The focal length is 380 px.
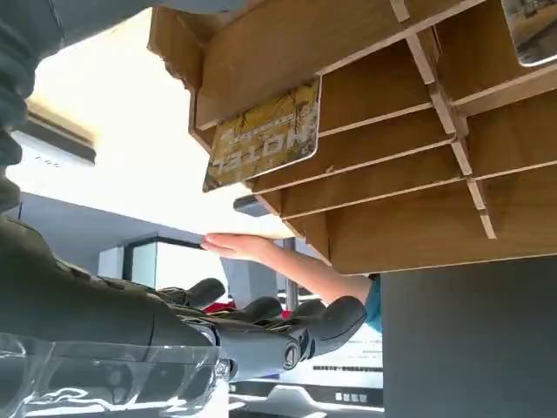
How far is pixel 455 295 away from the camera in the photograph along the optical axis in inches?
10.58

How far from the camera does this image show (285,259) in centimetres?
74.3

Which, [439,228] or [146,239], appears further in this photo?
[146,239]

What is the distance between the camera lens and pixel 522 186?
0.20 meters

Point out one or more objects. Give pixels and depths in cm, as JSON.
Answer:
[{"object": "yellow patterned card", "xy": [264, 134], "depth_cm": 14.9}]

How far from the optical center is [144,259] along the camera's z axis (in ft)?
11.32

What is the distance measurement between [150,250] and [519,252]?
11.559 feet

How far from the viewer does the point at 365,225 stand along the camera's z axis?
24.9 cm

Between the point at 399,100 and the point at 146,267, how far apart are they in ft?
11.58

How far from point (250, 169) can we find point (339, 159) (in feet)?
0.19

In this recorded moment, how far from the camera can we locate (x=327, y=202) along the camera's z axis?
0.21 meters

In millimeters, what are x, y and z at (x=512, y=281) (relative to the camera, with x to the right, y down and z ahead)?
(158, 49, 254)

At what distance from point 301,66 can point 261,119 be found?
26mm

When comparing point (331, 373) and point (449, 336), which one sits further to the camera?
point (331, 373)

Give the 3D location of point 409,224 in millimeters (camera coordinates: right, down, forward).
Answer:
(81, 9, 233)

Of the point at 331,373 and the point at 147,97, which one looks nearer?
the point at 147,97

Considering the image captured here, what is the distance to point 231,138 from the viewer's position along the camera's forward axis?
0.16m

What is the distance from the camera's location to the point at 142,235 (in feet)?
11.48
